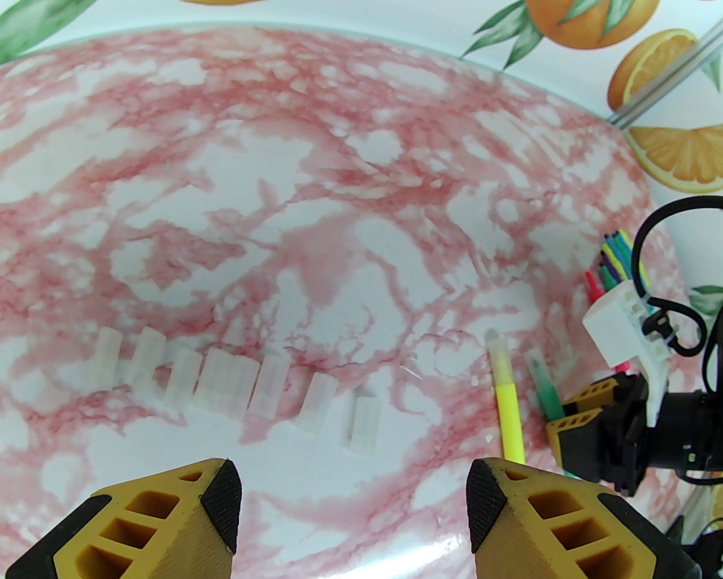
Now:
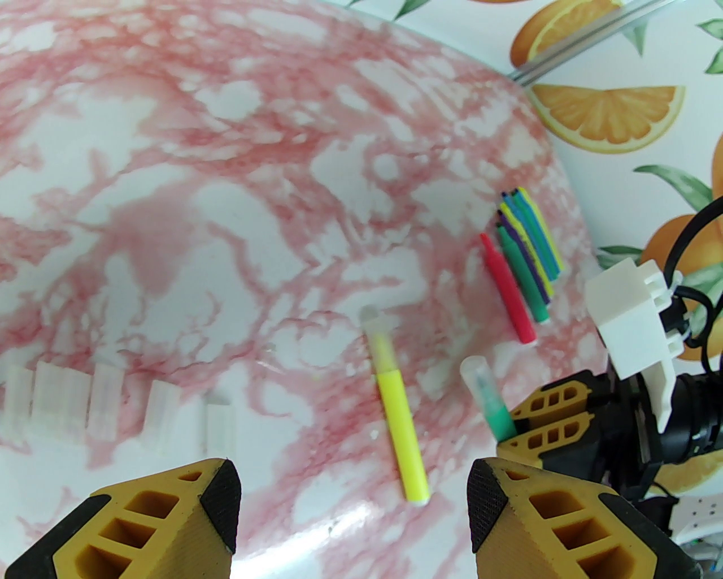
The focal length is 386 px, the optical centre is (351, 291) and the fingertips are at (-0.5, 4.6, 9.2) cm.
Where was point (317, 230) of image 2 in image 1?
[452, 262]
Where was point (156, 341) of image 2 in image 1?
[319, 342]
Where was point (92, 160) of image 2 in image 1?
[261, 189]
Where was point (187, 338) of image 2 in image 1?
[345, 342]
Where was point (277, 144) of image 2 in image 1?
[418, 188]
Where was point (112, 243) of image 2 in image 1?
[283, 259]
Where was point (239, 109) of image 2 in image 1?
[384, 155]
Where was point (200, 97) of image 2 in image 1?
[350, 142]
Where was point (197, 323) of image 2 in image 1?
[355, 330]
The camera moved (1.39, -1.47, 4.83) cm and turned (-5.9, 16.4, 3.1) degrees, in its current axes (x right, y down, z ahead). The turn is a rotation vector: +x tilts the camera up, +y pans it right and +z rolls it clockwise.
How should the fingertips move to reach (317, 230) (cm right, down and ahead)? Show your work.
Same point in image 1: (452, 262)
Lens distortion: small, but there's too little parallax to triangulate reliably
Depth by eye ~ 24.8 cm
Right of the camera = (x - centre x) * depth / focal length = (317 - 351) * 24.8 / 386 = -2.2 cm
Down from the camera = (y - centre y) * depth / focal length = (230 - 291) * 24.8 / 386 = -3.9 cm
From the fingertips = (right, down, depth) - fingertips = (-2.2, -3.9, 24.8) - (-0.5, 4.6, 9.2) = (-1.7, -8.5, 15.6) cm
Would closing now pinch that exact spot? no
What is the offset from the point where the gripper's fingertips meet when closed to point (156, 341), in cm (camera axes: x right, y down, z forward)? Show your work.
Same point in image 1: (319, 342)
Lens distortion: too large to triangulate
Depth by eye ~ 17.5 cm
Right of the camera ~ -9.9 cm
Down from the camera ~ 2.5 cm
From the fingertips = (right, down, depth) - fingertips = (-9.9, 2.5, 17.5) - (-0.5, 4.6, 9.2) = (-9.4, -2.1, 8.3) cm
Would closing now pinch that exact spot? no
